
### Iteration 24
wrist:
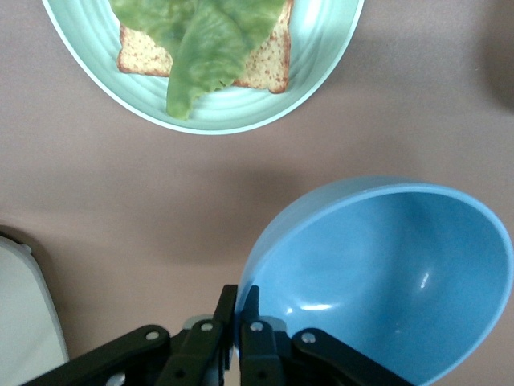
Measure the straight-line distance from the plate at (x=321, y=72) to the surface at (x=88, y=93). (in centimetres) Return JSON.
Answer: {"value_cm": 17.5}
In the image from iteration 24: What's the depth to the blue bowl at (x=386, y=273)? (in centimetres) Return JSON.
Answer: {"value_cm": 19.4}

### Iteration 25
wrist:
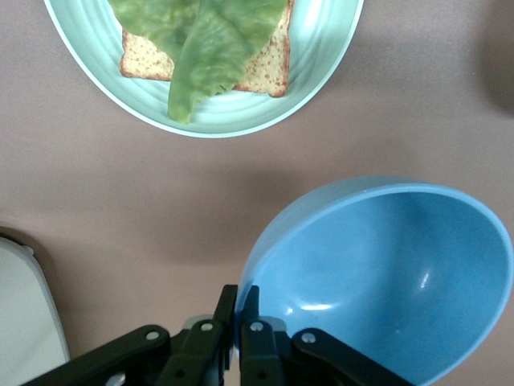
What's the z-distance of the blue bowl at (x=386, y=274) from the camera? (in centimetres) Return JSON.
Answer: {"value_cm": 19.5}
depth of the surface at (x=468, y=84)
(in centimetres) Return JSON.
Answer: {"value_cm": 24.6}
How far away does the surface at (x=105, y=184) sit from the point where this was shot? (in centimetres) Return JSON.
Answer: {"value_cm": 27.2}

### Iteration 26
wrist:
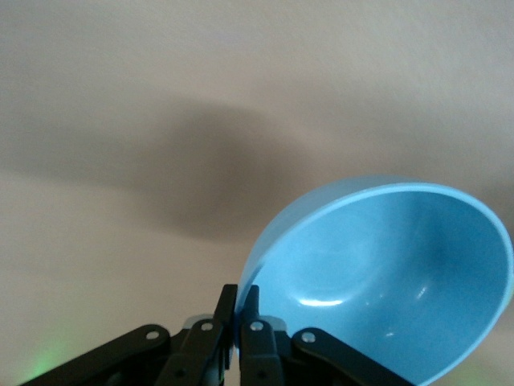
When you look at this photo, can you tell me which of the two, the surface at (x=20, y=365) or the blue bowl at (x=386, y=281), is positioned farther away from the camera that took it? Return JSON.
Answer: {"value": "surface at (x=20, y=365)"}
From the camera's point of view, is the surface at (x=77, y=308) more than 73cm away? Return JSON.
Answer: {"value": false}
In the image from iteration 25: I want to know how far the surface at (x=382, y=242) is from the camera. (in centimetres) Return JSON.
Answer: {"value_cm": 19.0}
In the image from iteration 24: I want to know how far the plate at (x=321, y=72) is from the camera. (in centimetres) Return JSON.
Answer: {"value_cm": 21.2}
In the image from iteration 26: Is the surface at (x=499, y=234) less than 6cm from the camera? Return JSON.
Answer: {"value": false}
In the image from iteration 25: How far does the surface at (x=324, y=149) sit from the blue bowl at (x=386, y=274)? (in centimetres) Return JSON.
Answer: {"value_cm": 11.6}
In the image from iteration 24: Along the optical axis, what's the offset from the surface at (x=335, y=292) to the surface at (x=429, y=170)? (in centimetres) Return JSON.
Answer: {"value_cm": 7.5}
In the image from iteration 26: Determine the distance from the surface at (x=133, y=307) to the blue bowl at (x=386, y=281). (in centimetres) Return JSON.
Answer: {"value_cm": 29.7}
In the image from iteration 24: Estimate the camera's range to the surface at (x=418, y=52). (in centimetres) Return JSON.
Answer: {"value_cm": 23.2}
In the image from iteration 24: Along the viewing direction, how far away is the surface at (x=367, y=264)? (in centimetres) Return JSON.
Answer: {"value_cm": 19.6}
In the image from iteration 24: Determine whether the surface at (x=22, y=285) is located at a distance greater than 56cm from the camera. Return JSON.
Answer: {"value": false}
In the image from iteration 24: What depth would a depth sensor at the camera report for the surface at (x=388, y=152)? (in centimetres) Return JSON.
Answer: {"value_cm": 26.7}
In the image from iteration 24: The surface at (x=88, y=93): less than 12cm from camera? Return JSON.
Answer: {"value": false}
